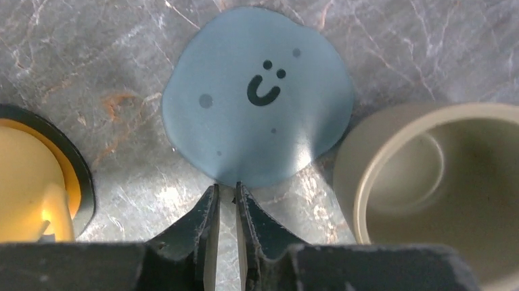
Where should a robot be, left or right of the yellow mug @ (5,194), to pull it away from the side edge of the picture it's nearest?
right
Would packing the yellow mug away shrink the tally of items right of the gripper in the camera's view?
no
